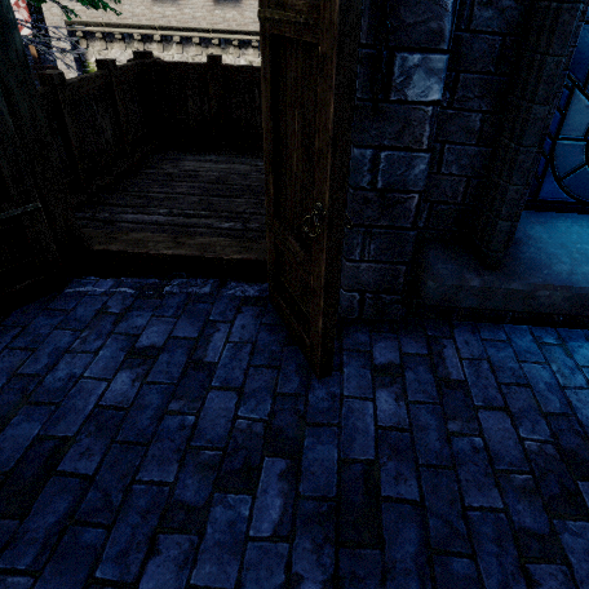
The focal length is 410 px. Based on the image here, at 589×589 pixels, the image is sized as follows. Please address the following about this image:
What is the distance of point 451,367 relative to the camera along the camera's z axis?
8.36 feet

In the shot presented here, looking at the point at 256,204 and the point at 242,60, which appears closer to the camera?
the point at 256,204

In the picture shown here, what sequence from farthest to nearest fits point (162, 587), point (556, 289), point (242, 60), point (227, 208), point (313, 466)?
point (242, 60) → point (227, 208) → point (556, 289) → point (313, 466) → point (162, 587)

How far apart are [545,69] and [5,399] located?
10.3 ft

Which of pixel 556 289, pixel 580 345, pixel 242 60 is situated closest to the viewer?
pixel 556 289

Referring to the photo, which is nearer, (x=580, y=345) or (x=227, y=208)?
(x=580, y=345)

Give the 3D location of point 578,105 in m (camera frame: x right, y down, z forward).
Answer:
(1.73, -1.16, 2.30)

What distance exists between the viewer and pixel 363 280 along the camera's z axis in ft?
8.86

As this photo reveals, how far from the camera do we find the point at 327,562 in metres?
1.74

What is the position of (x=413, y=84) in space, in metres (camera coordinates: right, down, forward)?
(0.60, -1.06, 1.95)

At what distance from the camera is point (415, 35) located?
182 cm

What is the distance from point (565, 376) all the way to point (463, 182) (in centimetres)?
136

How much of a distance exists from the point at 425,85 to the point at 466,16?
0.35 m

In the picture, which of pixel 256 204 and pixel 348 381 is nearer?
pixel 348 381

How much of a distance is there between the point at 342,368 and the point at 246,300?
3.08 feet

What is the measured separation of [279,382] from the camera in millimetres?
2470

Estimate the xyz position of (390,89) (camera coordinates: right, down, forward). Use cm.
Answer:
(49, -104, 198)

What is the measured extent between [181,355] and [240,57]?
73.3 feet

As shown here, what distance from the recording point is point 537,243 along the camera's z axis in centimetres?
248

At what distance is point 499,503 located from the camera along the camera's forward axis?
190 cm

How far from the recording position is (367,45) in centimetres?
188

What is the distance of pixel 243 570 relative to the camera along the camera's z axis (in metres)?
1.73

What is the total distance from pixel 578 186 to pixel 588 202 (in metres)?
0.15
